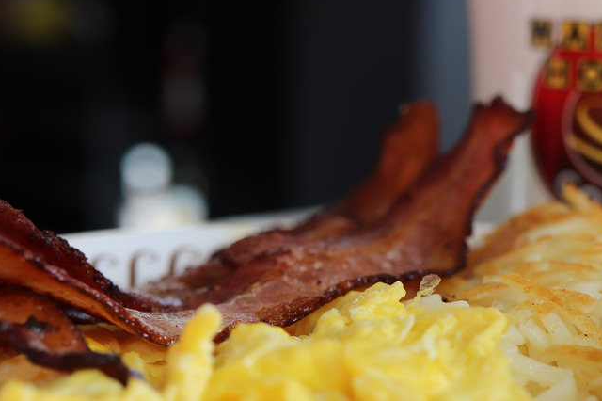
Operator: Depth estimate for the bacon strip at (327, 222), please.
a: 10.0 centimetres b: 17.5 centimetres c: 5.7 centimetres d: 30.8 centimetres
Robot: d
